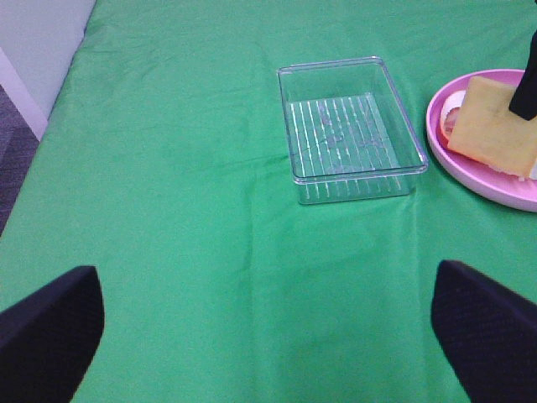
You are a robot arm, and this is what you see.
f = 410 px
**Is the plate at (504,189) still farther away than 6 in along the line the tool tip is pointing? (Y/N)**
Y

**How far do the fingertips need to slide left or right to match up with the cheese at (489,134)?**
Close to 8.9 in to the right.

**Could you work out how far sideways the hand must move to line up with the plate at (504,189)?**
Roughly 9.7 in to the right for the plate at (504,189).

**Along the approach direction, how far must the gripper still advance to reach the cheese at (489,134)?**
11.9 in along the approach axis.

